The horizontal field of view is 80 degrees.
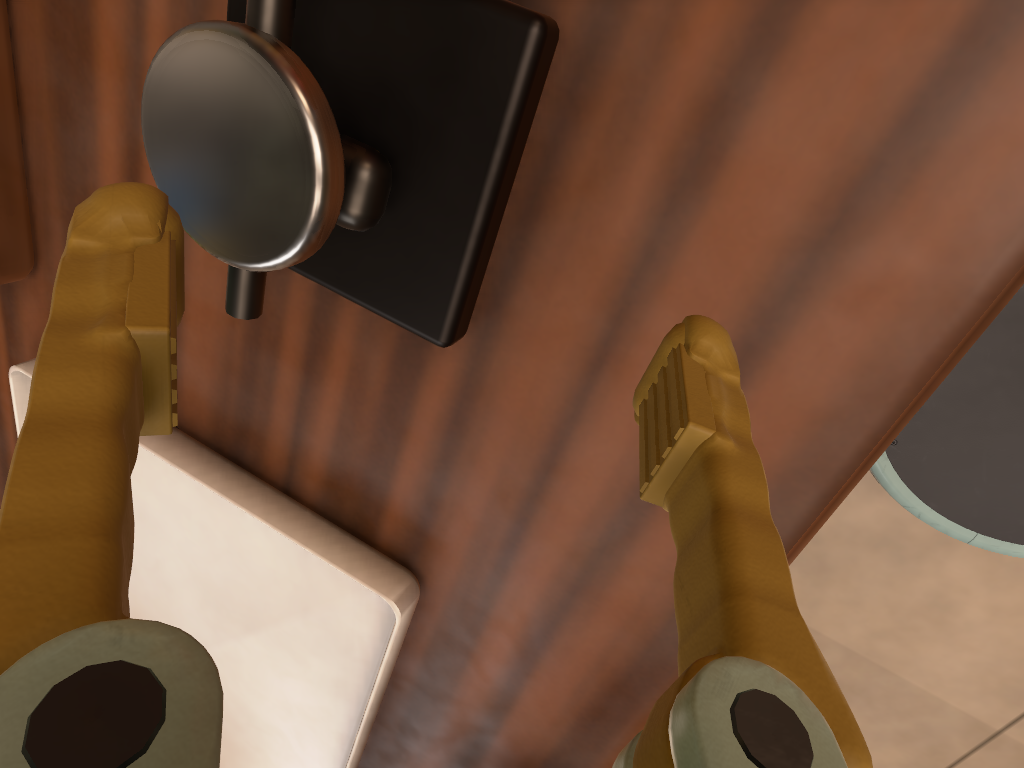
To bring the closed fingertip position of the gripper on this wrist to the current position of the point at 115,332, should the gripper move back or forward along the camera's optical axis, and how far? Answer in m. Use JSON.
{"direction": "back", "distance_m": 0.050}

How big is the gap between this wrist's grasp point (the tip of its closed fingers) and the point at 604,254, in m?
0.103

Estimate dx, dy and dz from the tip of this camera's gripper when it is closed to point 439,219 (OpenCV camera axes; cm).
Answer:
(-1.0, -4.3, 8.3)

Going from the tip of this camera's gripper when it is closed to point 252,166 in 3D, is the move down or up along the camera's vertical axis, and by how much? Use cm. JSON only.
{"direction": "up", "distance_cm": 4.5}

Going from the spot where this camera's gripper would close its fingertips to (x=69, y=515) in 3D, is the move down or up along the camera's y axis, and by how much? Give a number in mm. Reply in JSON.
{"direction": "down", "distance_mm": 29}

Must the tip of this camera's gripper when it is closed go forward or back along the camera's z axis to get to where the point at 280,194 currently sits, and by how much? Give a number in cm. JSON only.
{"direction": "forward", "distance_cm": 3.6}

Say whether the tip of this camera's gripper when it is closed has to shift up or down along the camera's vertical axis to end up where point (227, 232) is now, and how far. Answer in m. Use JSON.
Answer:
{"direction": "up", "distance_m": 0.030}

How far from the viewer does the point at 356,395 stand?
293 mm

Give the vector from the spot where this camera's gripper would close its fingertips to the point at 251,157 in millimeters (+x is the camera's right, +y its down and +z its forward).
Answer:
(-57, -47, 35)

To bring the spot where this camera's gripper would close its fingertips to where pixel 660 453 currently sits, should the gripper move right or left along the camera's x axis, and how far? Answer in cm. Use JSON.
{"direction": "right", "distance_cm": 4.5}

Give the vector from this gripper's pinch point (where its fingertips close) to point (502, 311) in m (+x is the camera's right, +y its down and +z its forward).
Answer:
(0.012, -0.013, 0.110)

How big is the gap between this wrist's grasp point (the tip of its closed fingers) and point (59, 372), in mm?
72

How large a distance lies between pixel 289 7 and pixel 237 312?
3.70 inches

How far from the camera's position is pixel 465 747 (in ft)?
1.223

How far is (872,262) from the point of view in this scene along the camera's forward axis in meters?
0.187

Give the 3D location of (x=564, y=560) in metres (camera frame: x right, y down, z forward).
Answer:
(0.024, 0.082, 0.283)

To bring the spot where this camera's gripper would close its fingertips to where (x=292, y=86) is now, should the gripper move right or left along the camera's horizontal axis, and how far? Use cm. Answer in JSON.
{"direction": "left", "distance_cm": 4.1}

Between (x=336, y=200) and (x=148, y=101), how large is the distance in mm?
63

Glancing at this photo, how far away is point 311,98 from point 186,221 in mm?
62

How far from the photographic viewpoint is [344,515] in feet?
1.087
